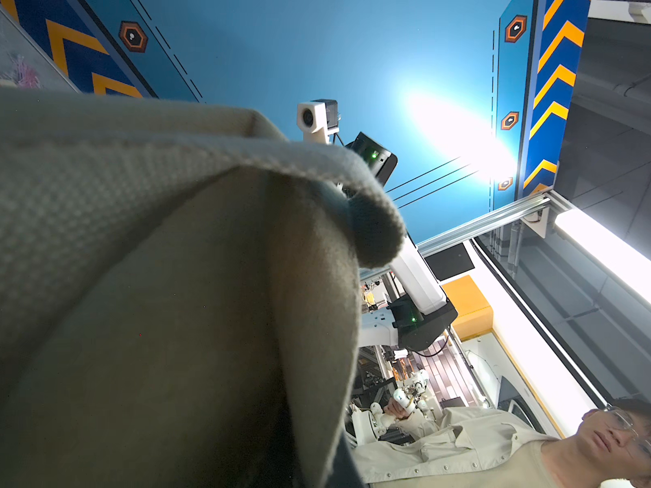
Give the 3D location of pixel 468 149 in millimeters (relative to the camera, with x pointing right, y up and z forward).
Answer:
(369, 232, 728)

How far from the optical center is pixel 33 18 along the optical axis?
427mm

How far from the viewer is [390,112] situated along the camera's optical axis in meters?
0.63

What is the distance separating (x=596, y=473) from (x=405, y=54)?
3.521 ft

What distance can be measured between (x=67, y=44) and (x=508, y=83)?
35.17 inches

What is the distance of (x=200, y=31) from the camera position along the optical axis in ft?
1.57

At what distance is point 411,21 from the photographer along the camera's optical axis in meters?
0.52

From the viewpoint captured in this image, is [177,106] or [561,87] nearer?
[177,106]

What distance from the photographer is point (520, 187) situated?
33.21 inches

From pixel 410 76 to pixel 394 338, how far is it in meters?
0.52

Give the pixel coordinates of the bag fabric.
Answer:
(138, 254)

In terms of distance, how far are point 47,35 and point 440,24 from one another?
0.72 metres

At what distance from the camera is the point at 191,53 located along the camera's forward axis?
49.7 cm

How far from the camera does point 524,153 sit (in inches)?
29.98

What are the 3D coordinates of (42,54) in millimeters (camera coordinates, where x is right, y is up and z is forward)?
(-474, 297, 420)

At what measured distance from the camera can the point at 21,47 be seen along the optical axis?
37.3 centimetres

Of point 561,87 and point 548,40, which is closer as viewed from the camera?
point 548,40

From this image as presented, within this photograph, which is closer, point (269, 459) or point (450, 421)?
point (269, 459)
